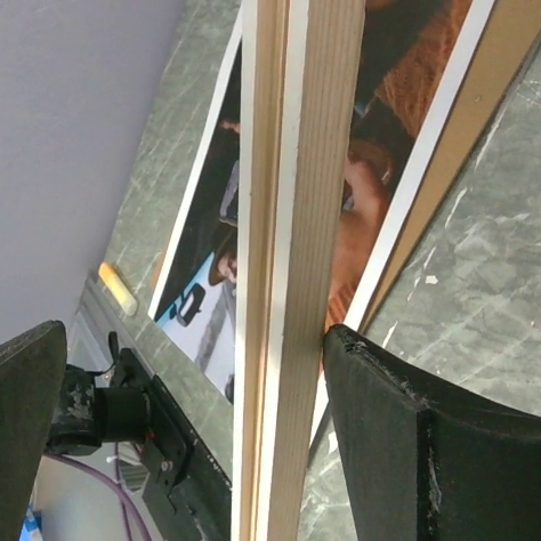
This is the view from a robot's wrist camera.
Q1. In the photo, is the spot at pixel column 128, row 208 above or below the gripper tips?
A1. Above

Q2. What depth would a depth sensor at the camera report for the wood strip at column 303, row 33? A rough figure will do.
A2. ~11 cm

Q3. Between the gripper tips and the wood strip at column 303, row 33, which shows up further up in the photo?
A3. The wood strip at column 303, row 33

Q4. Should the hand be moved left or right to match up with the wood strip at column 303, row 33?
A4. Right

